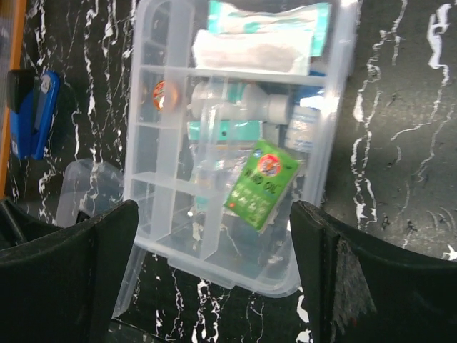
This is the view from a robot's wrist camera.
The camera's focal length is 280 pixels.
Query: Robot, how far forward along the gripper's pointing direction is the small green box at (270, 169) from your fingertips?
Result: about 3.9 cm
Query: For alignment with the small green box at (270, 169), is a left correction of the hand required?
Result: no
